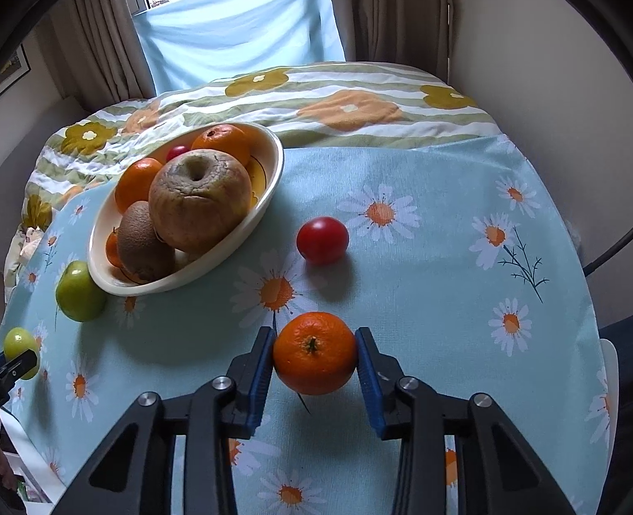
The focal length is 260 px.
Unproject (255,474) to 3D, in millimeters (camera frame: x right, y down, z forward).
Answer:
(-34, 122, 101)

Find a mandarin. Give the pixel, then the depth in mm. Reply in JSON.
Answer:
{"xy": [315, 353], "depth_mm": 95}

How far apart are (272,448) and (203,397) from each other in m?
0.081

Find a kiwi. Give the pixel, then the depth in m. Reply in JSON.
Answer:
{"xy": [144, 243], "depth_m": 0.142}

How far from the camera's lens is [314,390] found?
0.323ft

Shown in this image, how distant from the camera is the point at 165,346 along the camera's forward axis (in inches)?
5.81

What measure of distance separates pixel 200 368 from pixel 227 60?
155.5cm

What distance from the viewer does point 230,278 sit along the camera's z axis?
0.562 feet

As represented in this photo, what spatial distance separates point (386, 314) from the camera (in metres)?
0.148

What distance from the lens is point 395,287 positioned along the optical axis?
15.6 cm

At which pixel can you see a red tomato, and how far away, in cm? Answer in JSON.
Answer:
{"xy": [322, 241], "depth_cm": 15.3}

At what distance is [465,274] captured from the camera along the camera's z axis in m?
0.155

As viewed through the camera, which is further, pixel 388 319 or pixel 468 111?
pixel 468 111

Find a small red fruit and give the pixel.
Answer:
(177,152)

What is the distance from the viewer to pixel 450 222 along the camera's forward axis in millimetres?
180

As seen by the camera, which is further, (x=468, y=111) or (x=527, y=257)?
(x=468, y=111)

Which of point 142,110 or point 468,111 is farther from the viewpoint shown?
point 142,110

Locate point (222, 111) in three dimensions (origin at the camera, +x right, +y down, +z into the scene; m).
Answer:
(-0.316, -0.502, 0.724)

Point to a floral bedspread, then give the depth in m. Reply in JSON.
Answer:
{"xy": [353, 100], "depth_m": 0.650}

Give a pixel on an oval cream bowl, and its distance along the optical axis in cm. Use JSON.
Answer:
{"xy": [271, 183], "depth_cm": 16.7}

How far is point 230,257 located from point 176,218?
60 mm

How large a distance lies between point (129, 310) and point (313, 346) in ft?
0.550

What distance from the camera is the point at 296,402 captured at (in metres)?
0.125
